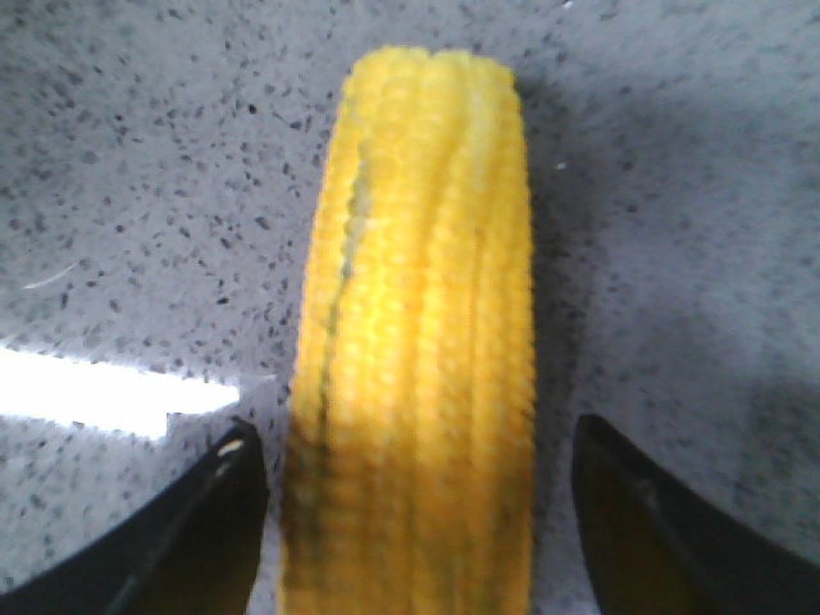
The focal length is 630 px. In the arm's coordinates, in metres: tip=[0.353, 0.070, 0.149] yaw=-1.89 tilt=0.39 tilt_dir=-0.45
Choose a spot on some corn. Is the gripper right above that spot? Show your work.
Corn: at (408, 505)
Where the gripper would land: (418, 464)
Offset right in the picture ≈ -0.003 m
Offset up in the picture ≈ -0.004 m
Picture right, in the arm's axes = (cos(yaw), sin(yaw)) = (cos(-1.89), sin(-1.89)) = (-0.314, -0.949)
Picture up, in the arm's axes = (-sin(yaw), cos(yaw)) = (0.949, -0.314)
Move = offset right * picture right + offset up * picture up = -0.003 * (-0.314, -0.949) + (-0.004) * (0.949, -0.314) = (-0.003, 0.004) m
New position = tip + move = (0.353, 0.070) + (-0.003, 0.004) = (0.350, 0.074) m
Length of the move = sqrt((-0.003)^2 + 0.004^2) = 0.005 m
Lined up (within 0.02 m)? 0.005 < 0.02, so yes
